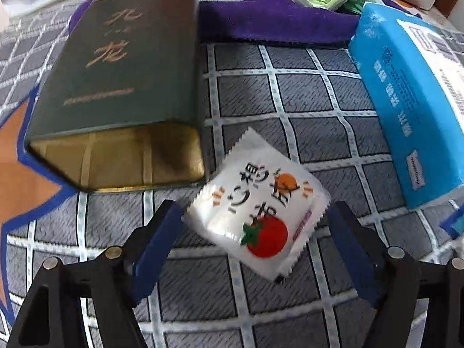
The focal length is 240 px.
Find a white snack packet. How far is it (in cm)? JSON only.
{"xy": [261, 207], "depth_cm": 12.2}
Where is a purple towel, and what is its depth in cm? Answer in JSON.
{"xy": [266, 17], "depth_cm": 16.6}
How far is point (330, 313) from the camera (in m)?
0.097
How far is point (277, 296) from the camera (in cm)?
10.1
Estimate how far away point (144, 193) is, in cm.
11.9
